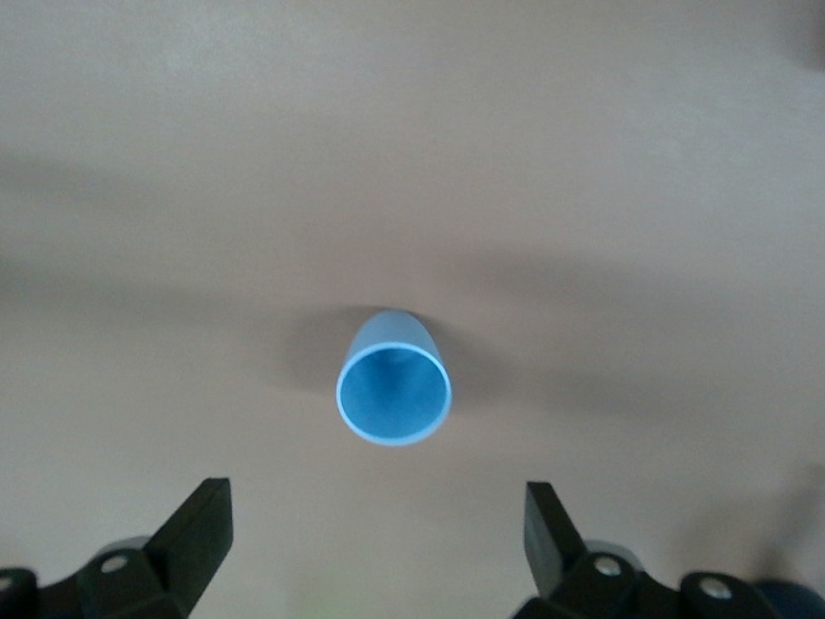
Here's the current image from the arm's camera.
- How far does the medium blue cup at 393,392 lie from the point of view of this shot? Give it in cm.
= 40.3
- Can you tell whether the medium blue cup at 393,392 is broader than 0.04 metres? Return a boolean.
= True
